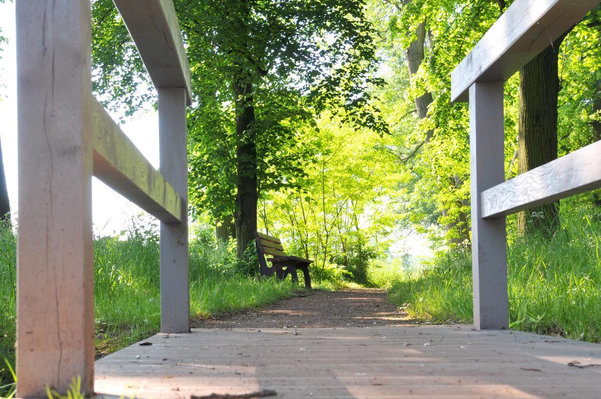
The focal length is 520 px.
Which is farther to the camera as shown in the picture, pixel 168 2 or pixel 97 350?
pixel 97 350

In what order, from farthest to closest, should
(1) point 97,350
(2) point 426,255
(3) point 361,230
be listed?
(2) point 426,255
(3) point 361,230
(1) point 97,350

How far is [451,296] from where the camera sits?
3975 millimetres

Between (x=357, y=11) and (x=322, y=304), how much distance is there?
6.03 meters

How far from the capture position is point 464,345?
1975 mm

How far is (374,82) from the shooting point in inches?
419

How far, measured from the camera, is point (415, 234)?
28562 millimetres

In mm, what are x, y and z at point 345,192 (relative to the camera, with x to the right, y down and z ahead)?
(1329, -214, 15367)

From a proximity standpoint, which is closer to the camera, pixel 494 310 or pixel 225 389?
pixel 225 389

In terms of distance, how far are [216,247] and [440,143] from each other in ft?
18.8

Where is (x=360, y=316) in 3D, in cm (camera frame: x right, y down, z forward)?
(63, 122, 549)

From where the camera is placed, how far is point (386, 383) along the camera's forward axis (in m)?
1.30

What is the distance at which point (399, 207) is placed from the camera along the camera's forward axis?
27.2 metres

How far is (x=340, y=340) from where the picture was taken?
2.21 meters

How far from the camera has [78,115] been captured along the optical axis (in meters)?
1.11

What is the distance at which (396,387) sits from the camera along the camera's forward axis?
126cm

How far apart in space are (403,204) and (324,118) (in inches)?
471

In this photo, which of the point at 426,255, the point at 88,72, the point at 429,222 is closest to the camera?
the point at 88,72

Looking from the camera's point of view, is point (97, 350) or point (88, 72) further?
point (97, 350)

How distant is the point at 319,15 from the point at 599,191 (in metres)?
6.51

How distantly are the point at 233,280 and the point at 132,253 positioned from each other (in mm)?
1615

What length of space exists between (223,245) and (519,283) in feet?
19.4

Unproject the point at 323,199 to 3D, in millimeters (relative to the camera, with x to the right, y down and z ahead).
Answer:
(670, -7, 15102)
